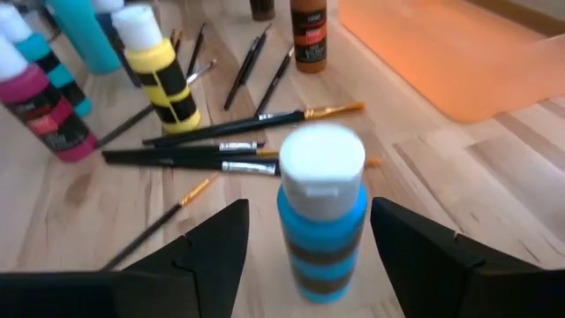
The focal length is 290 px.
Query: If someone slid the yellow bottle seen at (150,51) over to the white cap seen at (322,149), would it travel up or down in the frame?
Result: down
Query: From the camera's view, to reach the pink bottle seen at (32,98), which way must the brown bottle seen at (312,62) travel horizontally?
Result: left
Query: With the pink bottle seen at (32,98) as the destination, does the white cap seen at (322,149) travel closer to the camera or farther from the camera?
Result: farther
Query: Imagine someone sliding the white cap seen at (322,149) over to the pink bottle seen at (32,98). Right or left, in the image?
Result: left
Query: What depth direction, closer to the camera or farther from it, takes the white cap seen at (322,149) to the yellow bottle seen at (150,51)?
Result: farther
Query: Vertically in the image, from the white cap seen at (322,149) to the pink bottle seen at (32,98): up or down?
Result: up
